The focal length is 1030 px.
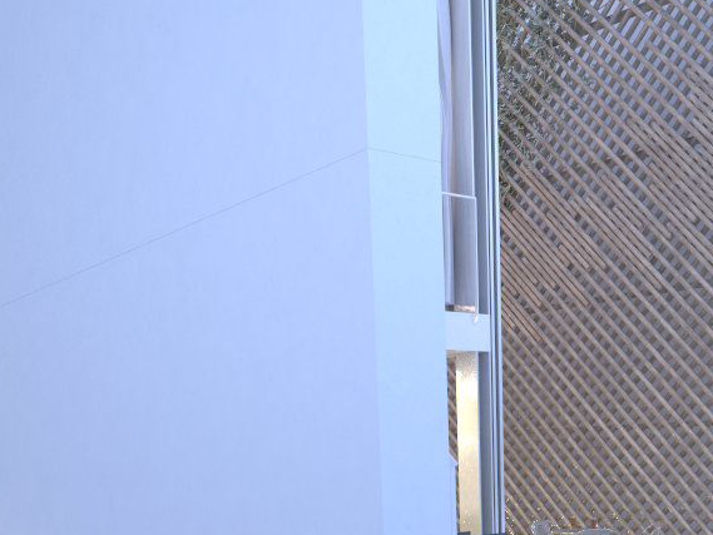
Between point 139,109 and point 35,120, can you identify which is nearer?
point 139,109

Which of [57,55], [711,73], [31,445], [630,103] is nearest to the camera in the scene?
[57,55]

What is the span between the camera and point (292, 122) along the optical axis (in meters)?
2.57

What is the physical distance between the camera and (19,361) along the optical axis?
4.16 metres

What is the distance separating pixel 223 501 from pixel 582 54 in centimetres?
492

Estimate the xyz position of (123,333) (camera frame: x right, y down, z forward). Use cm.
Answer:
(-71, 21, 335)

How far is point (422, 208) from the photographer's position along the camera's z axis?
7.83ft

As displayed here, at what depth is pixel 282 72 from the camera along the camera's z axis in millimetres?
2617

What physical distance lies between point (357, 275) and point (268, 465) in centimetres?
58

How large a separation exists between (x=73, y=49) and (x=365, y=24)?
1556 millimetres

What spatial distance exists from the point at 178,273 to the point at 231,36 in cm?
60

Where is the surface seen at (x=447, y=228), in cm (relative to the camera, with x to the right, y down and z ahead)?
(42, -16, 504)

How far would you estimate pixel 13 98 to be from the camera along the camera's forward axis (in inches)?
162

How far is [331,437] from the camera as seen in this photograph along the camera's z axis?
2381mm

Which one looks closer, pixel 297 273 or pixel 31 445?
pixel 297 273

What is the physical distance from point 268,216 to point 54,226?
1.42m

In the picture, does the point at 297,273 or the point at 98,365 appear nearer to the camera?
the point at 297,273

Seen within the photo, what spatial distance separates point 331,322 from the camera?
7.89 ft

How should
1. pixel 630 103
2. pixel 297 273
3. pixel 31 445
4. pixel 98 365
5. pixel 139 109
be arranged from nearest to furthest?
pixel 297 273
pixel 139 109
pixel 98 365
pixel 31 445
pixel 630 103

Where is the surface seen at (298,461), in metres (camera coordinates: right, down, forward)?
(-0.14, 0.44, 2.49)

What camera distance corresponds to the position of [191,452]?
2.96 m

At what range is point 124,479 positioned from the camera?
3.34 meters

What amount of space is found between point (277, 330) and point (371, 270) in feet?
1.31
